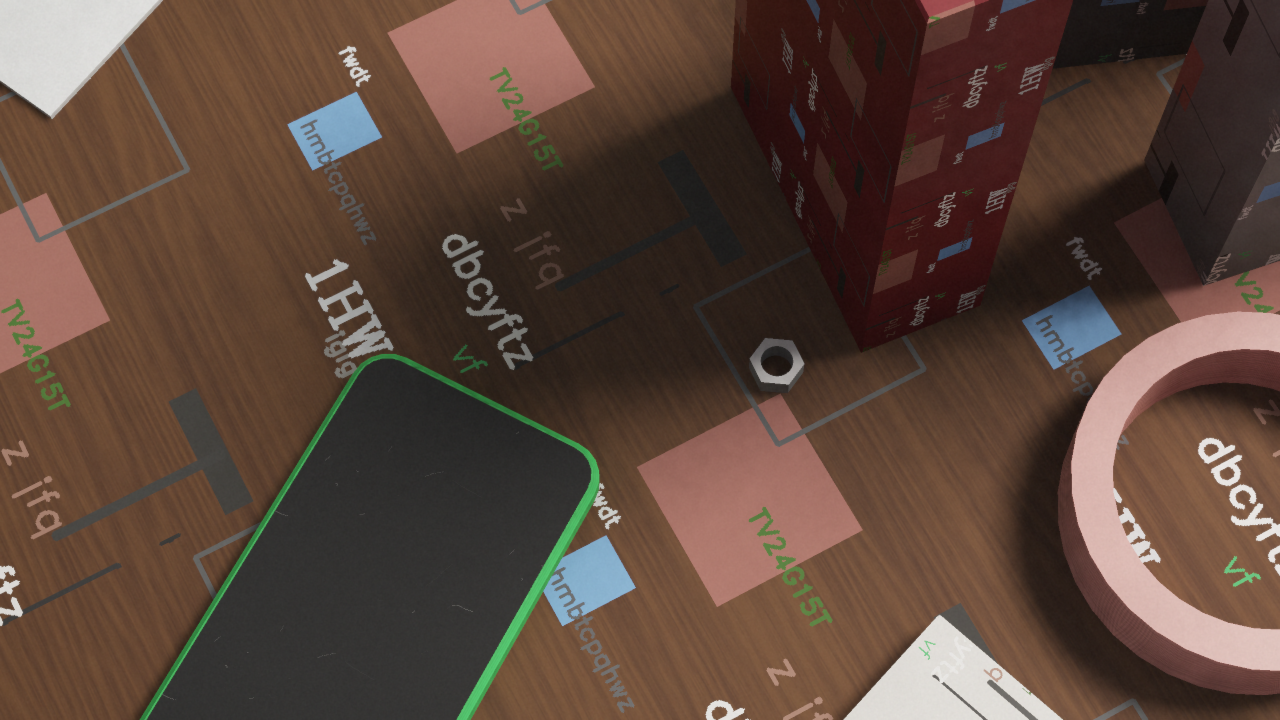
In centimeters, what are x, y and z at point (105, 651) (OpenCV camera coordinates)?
(-13.9, 7.6, 65.0)

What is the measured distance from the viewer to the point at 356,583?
0.648 m

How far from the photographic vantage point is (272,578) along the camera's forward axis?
0.649 metres

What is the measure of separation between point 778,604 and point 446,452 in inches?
3.79

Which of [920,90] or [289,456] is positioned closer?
[920,90]

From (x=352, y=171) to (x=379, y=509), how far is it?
10.4 centimetres

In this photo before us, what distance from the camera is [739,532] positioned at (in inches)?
26.04

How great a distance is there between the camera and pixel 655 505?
26.16 inches

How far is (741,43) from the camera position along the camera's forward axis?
677mm

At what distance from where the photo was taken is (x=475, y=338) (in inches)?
26.88

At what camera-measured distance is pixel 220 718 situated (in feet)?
2.083

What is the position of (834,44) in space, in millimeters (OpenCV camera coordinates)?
(46, -74, 588)

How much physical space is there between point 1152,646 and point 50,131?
33.5cm

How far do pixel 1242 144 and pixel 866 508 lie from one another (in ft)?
0.445

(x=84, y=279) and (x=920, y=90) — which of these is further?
(x=84, y=279)

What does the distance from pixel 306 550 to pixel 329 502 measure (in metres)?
0.014

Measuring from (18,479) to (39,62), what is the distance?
0.411ft

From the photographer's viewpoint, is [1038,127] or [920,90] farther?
[1038,127]

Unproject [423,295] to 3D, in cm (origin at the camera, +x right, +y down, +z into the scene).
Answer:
(-6.0, -1.8, 68.8)

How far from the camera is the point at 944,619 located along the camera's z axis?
2.108ft

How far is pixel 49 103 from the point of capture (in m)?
0.708
